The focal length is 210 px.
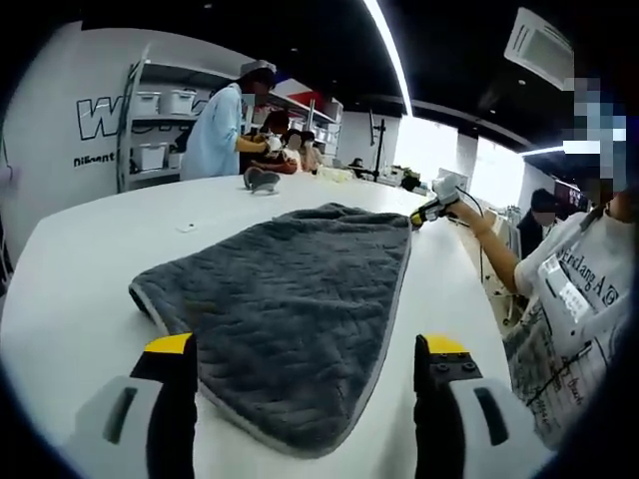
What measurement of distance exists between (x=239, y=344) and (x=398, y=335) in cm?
16.4

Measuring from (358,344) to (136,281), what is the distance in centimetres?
22.4

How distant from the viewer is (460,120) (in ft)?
12.95

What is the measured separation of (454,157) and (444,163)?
370 mm

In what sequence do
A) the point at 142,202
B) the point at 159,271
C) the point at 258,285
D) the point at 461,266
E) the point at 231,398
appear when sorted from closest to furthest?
the point at 231,398
the point at 159,271
the point at 258,285
the point at 461,266
the point at 142,202

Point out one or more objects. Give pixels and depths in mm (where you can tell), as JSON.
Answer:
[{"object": "white table", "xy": [89, 269]}, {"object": "grey towel", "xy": [299, 299], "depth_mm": 229}]

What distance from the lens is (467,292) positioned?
29.3 centimetres

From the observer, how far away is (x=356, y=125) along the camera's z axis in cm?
518.9

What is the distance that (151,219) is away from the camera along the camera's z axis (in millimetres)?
392

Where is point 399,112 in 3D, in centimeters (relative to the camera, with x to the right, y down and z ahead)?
(241.8, -363.2, 473.3)

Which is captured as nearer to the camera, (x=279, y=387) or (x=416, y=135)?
(x=279, y=387)

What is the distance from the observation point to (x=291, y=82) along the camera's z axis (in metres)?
3.47

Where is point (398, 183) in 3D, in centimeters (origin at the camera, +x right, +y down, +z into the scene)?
(145.1, -99.9, 328.8)

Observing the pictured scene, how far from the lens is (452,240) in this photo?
1.854 feet

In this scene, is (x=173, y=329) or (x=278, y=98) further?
(x=278, y=98)

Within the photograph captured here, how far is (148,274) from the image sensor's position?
0.541 feet

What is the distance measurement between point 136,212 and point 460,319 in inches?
29.33

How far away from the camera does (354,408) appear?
4.54 inches
